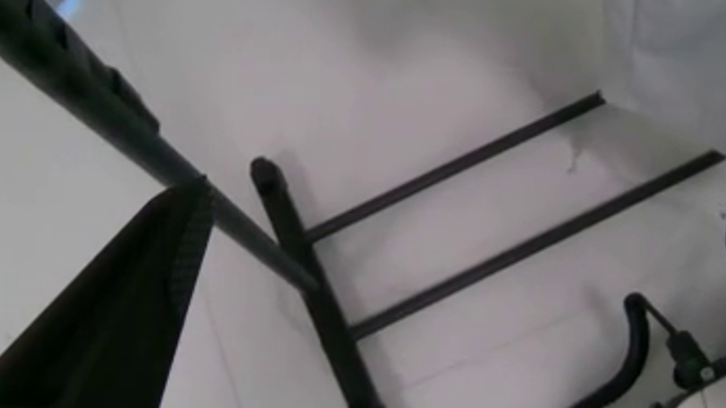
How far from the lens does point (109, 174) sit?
0.989m

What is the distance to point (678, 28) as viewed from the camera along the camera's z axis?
20.53 inches

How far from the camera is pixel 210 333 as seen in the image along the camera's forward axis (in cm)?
88.4

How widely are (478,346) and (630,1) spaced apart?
44.8 cm

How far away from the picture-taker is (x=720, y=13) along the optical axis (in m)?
0.482

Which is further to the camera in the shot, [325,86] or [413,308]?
[325,86]

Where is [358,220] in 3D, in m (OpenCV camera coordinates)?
(-0.003, 0.023, 0.895)

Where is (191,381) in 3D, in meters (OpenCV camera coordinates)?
(-0.212, 0.223, 0.866)

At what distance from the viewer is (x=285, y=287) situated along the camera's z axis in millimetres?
886

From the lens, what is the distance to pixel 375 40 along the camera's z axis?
989 millimetres

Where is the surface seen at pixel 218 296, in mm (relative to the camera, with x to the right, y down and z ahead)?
(-185, 120, 900)

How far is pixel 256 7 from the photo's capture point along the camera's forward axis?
1.045 metres

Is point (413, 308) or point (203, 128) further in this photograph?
point (203, 128)

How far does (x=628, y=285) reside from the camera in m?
0.810

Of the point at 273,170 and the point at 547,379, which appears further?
the point at 273,170

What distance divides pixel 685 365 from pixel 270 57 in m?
0.698

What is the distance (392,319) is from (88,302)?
711 millimetres

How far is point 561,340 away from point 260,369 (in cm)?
37.3

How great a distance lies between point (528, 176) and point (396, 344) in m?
0.275

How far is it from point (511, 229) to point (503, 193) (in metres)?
0.049

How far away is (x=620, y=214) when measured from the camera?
841 millimetres
